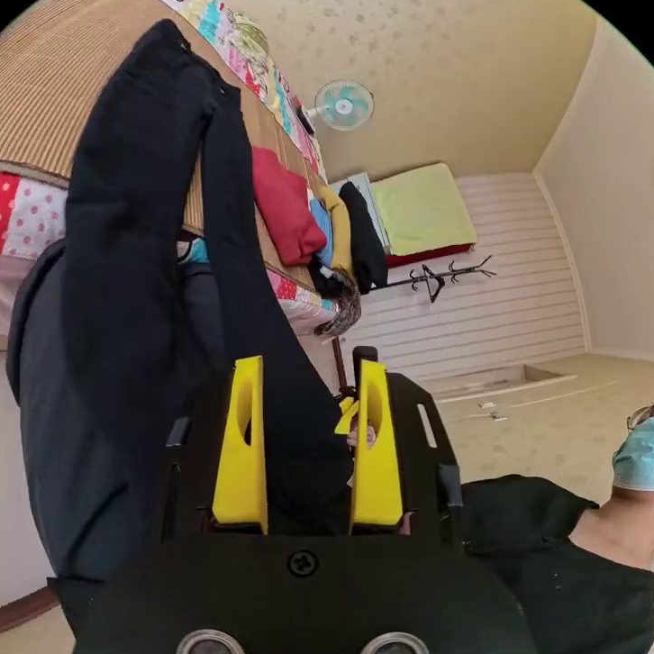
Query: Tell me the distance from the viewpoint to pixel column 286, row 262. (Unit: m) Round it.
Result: 0.67 m
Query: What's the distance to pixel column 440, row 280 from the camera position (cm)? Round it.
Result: 246 cm
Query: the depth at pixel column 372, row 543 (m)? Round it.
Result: 0.04 m
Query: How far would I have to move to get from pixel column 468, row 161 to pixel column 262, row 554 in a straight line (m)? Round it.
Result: 3.35 m
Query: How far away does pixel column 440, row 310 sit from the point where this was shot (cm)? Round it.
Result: 254 cm
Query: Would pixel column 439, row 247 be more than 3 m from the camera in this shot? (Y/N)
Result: N
